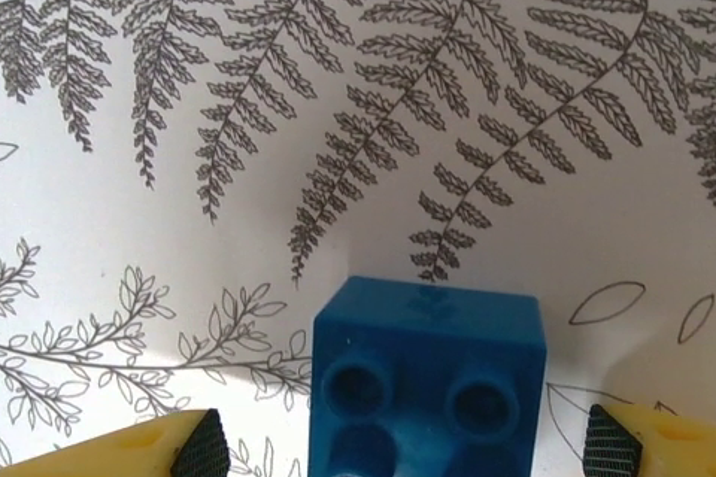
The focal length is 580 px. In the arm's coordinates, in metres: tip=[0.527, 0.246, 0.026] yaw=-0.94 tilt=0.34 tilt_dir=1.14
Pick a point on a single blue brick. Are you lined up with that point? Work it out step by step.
Single blue brick: at (425, 407)
Going straight down, the gripper lands at: (407, 434)
Offset right in the picture: about 0.005 m
Offset up in the picture: about 0.011 m
Picture right, in the arm's axes = (cos(yaw), sin(yaw)) = (cos(-0.94), sin(-0.94)) = (0.590, -0.808)
Picture up, in the arm's axes = (-sin(yaw), cos(yaw)) = (0.808, 0.590)
Move = offset right * picture right + offset up * picture up = 0.005 * (0.590, -0.808) + 0.011 * (0.808, 0.590) = (0.012, 0.002) m
New position = tip + move = (0.527, 0.246) + (0.012, 0.002) = (0.539, 0.248) m
Distance to move = sqrt(0.012^2 + 0.002^2) = 0.012 m
Lined up (within 0.02 m)? 0.012 < 0.02, so yes
